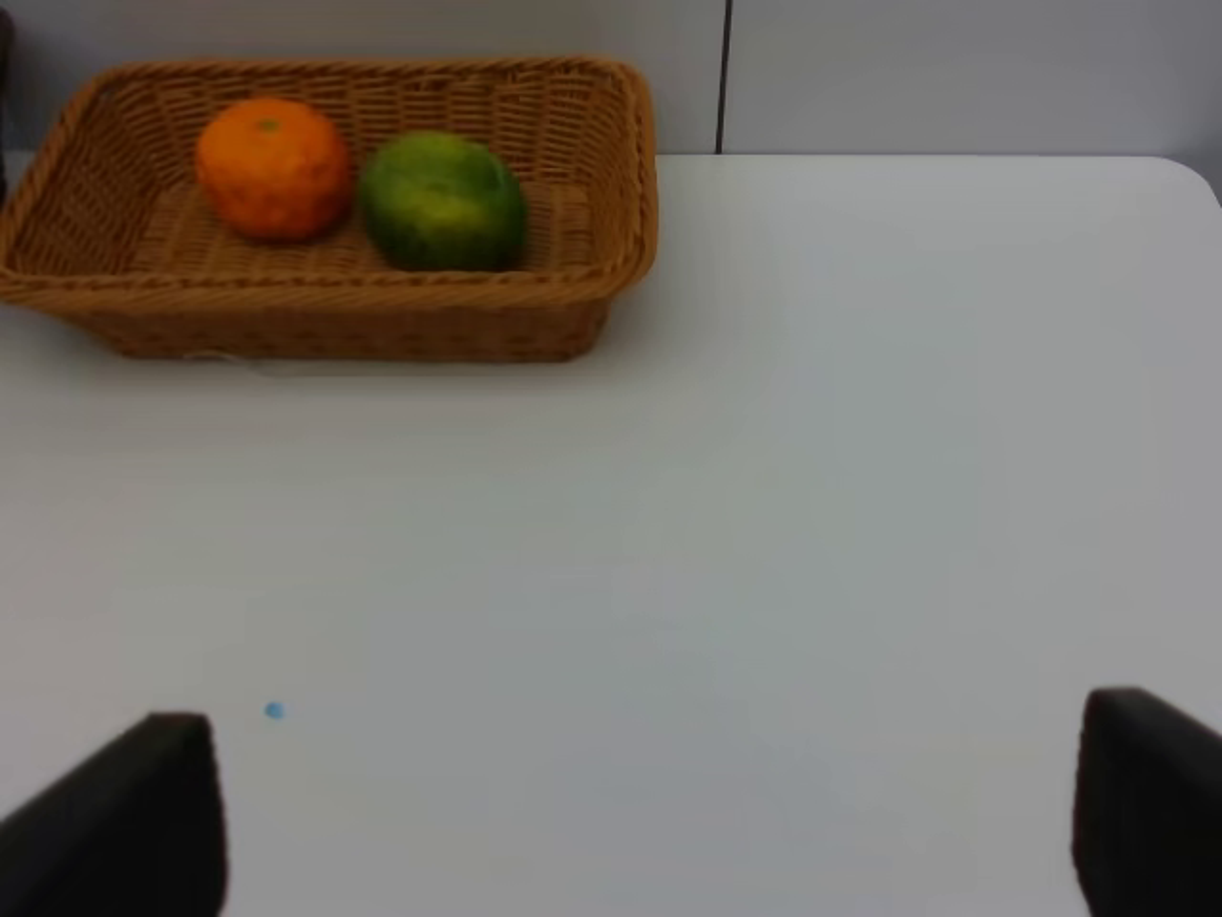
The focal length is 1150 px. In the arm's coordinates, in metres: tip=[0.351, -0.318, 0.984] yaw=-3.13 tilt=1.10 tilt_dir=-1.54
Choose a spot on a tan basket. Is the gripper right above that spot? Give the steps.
Tan basket: pixel (325, 318)
Going straight down, the gripper lands: below the picture
Offset right in the picture ≈ -0.134 m
Offset up in the picture ≈ 0.325 m
Picture right, in the arm's axes = (cos(yaw), sin(yaw)) = (cos(-3.13), sin(-3.13)) = (-1.000, -0.012)
Picture up, in the arm's axes = (-sin(yaw), cos(yaw)) = (0.012, -1.000)
Move = offset right * picture right + offset up * picture up = -0.134 * (-1.000, -0.012) + 0.325 * (0.012, -1.000) = (0.138, -0.323) m
Target = tip + move = (0.351, -0.318) + (0.138, -0.323) = (0.489, -0.641) m
Length of the move = sqrt(0.138^2 + (-0.323)^2) = 0.351 m
Lined up (within 0.02 m)? 0.351 >= 0.02, so no
